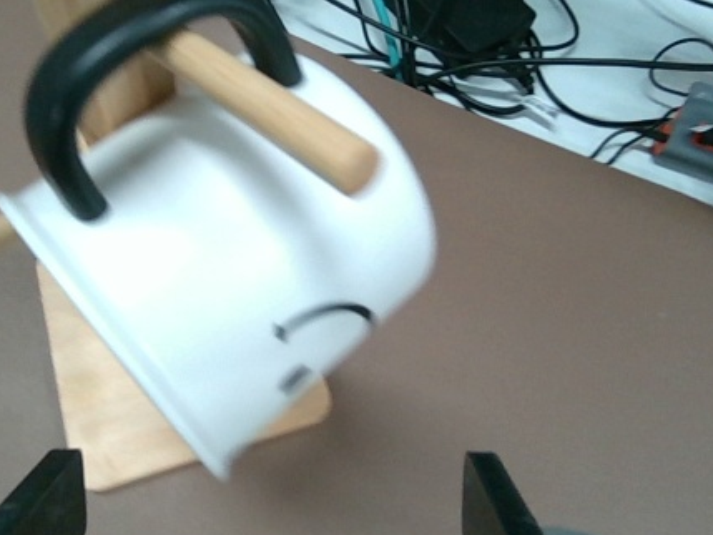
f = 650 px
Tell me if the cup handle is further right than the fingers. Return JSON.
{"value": false}
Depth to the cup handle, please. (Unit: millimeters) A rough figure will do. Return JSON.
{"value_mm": 127}
